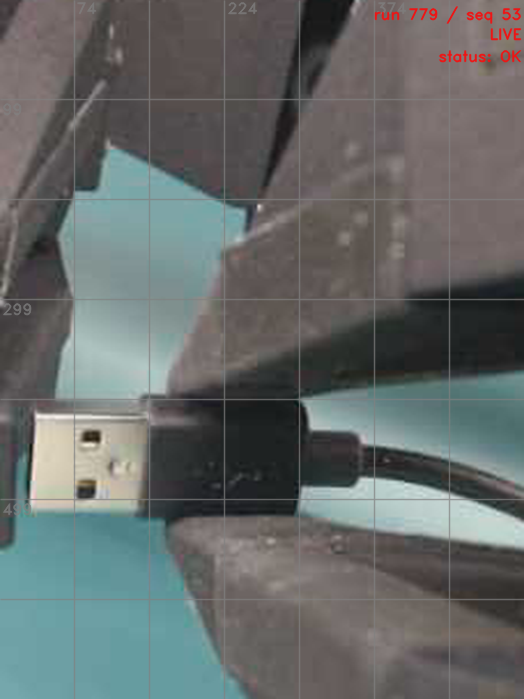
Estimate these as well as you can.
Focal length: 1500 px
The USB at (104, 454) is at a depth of 153mm.
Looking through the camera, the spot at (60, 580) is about 409mm away.
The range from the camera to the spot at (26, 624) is 384mm.
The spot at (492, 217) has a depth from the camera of 72mm.
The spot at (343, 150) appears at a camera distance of 91mm.
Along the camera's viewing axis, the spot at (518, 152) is 70mm out.
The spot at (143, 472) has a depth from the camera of 154mm.
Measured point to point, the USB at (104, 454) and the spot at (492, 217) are 87mm apart.
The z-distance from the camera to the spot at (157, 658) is 396mm.
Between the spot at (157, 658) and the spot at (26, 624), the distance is 37mm.
